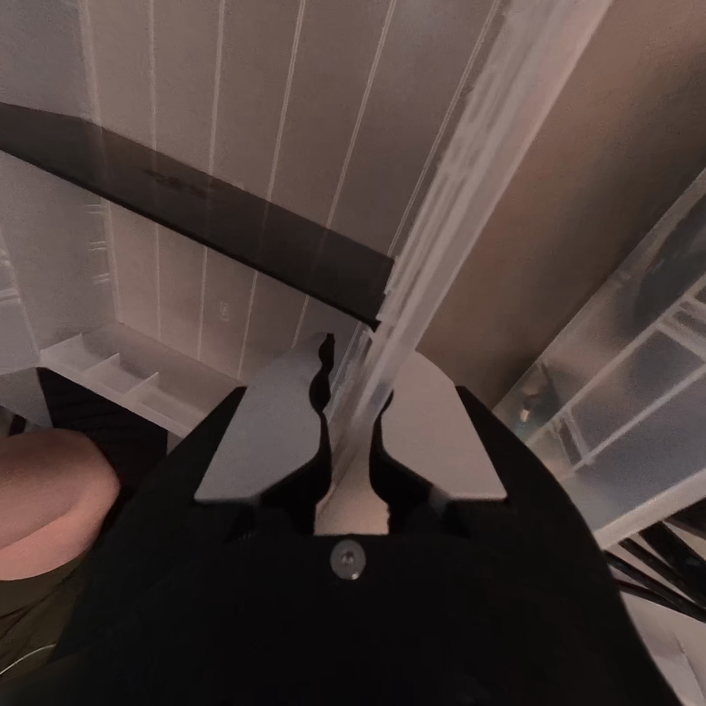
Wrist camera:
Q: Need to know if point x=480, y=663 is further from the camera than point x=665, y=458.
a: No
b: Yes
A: a
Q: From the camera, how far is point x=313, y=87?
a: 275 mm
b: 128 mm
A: b
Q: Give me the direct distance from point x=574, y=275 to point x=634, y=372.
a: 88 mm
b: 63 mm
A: b
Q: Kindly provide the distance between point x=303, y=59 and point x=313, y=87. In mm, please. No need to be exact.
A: 10 mm.
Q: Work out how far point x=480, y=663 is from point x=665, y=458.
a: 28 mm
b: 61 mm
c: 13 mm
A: b
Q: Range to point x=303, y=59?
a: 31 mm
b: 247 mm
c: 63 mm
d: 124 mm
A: d
